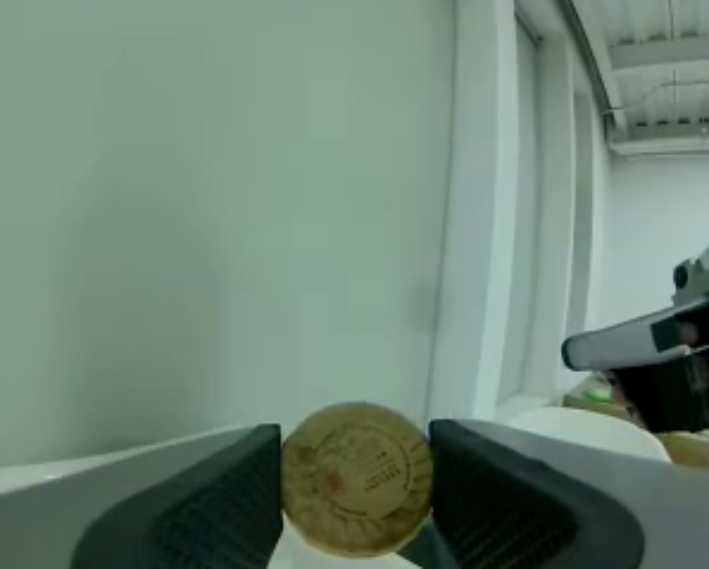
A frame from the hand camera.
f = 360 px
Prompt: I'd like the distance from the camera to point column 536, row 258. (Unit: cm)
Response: Looks like 182.0 cm.

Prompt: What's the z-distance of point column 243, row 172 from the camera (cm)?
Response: 61.9 cm or so.

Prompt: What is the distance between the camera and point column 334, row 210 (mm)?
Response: I'd estimate 796 mm.

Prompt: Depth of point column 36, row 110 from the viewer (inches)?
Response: 14.0 in from the camera.

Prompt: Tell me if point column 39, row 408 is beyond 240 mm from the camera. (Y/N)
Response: Y

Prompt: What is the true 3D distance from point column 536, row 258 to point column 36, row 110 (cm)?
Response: It comes to 203.8 cm.

